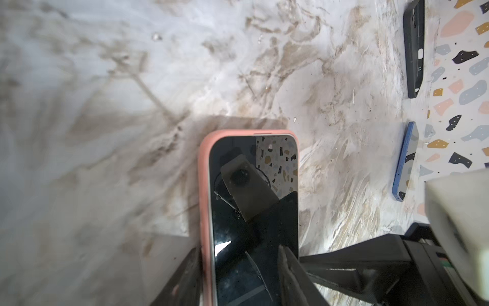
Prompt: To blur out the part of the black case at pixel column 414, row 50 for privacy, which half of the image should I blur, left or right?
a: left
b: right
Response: b

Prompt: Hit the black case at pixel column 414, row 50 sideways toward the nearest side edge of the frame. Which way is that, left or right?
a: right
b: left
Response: a

